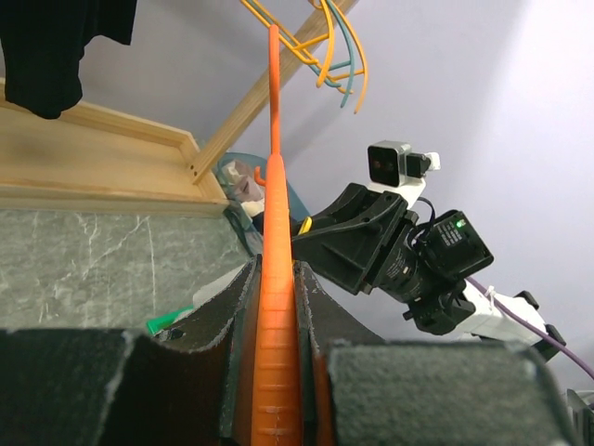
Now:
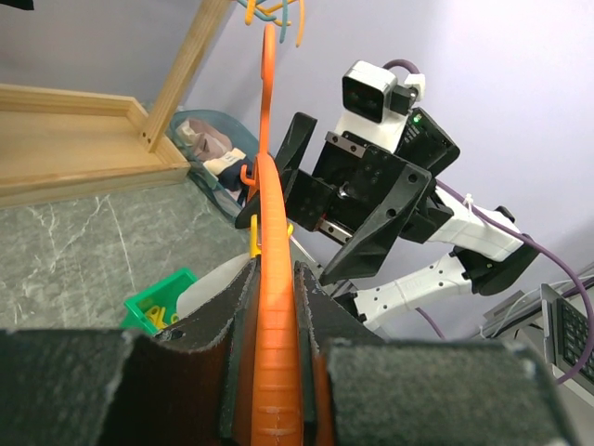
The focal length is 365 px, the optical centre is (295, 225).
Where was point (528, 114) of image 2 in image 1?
[566, 212]
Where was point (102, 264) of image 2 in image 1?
[130, 281]
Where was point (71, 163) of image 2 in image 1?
[123, 180]
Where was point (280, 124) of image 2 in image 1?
[319, 181]
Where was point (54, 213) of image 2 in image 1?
[97, 223]
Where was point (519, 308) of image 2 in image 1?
hidden
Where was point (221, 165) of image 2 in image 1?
[257, 208]
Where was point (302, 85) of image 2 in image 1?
[346, 149]
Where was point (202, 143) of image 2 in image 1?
[243, 185]
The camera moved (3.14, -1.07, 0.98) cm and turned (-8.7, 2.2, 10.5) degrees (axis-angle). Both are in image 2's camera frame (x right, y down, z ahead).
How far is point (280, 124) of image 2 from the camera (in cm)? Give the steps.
Same point in image 1: (319, 181)
Lens distortion: small
Corrected for the turn = (319, 181) rotated by (8.7, -2.2, -10.5) degrees = (292, 121)
Shift in x = 292 - 280 = 12 px
Pixels from centre = 292 - 295 = -3 px
Depth = (focal length * move right - pixels from centre * move ahead) / shift = (365 * 3.14 - (-3) * 0.98) / 12 = (1146.1 - (-2.94)) / 12 = 1149.04 / 12 = 95.8 cm
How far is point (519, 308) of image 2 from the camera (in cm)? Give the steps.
Same point in image 1: hidden, so can't triangulate
Depth by eye ~ 78.0 cm
